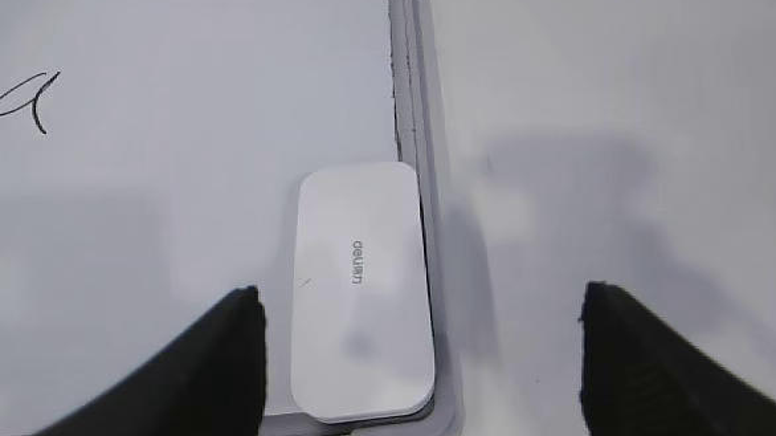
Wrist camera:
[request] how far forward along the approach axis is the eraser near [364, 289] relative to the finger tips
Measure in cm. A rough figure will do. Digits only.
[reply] 15
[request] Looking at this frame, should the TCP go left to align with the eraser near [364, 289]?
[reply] yes
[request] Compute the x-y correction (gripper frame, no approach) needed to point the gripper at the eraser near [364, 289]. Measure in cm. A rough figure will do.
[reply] 2 to the left, 9 down
